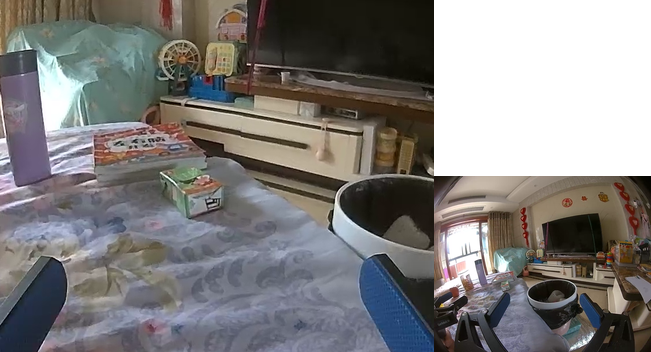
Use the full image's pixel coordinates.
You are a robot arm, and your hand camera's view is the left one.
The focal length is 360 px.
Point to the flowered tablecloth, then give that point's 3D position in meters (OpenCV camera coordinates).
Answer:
(150,252), at (-0.063, 0.073, 0.331)

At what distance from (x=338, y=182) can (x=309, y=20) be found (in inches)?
29.91

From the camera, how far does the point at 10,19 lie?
1.962 meters

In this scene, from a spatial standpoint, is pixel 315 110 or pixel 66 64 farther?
pixel 66 64

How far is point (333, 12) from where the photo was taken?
143.5 centimetres

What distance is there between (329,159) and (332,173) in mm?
63

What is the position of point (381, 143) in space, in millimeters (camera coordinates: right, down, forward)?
(687, -127, 1379)

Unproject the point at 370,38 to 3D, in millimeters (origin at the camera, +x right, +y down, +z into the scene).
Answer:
(674, -596, 1378)

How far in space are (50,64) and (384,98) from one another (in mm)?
1741

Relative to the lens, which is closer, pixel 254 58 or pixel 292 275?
pixel 292 275

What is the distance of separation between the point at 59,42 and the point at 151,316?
7.029ft

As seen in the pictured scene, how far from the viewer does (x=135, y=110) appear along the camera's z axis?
188.5 cm

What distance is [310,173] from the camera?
1.583 m

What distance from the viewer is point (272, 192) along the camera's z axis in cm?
44.1

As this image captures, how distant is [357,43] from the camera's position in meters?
1.420

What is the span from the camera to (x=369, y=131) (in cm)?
137.2

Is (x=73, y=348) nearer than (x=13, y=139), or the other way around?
(x=73, y=348)

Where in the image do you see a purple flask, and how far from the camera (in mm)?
(23, 119), 439 mm

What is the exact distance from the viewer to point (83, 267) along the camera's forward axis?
0.304m

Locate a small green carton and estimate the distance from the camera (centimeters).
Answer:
(192,191), 39.4 centimeters
